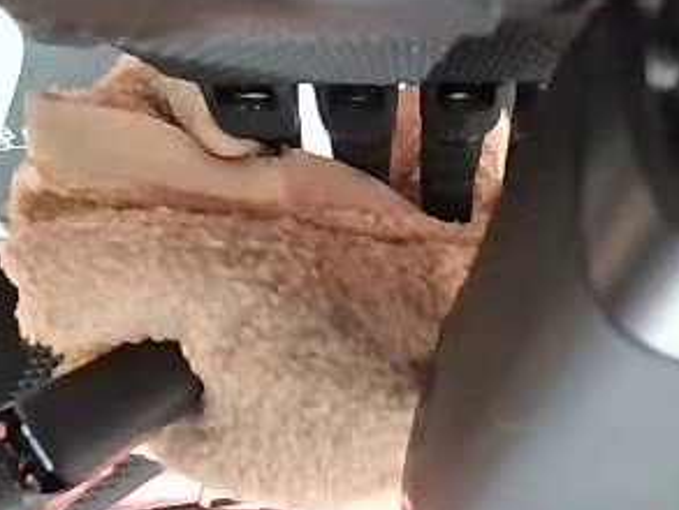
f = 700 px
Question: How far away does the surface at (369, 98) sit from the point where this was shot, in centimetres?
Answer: 11.7 centimetres

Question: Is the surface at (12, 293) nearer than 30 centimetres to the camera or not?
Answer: Yes

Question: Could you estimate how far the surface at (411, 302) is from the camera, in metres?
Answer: 0.122 metres

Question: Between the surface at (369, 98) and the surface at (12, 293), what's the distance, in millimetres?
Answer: 126 millimetres

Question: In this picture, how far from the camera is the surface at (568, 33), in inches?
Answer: 2.5 inches

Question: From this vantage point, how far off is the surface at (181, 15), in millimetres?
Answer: 65 millimetres

